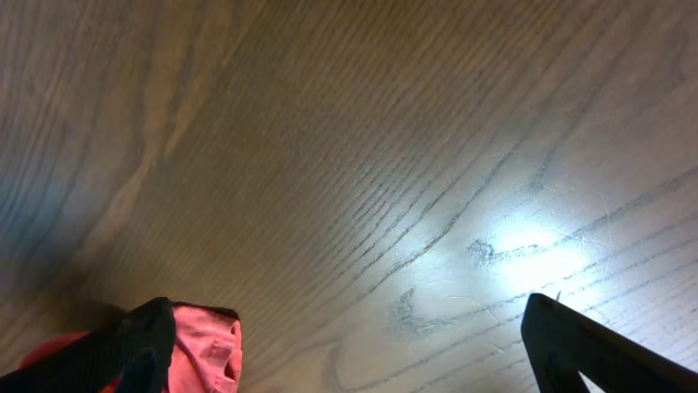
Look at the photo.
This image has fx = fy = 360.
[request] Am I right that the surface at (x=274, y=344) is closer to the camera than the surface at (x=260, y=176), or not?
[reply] No
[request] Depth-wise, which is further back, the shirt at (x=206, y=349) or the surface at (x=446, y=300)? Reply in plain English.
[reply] My answer is the shirt at (x=206, y=349).
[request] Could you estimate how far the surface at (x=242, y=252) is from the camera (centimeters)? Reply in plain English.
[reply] The camera is 25.3 cm from the surface at (x=242, y=252).
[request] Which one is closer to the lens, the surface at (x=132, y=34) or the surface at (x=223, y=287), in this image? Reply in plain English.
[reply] The surface at (x=132, y=34) is the nearer one.
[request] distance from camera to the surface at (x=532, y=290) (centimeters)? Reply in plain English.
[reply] The depth is 22.1 cm.
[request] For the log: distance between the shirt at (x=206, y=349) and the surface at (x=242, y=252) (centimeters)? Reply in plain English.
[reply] It comes to 10.3 cm.
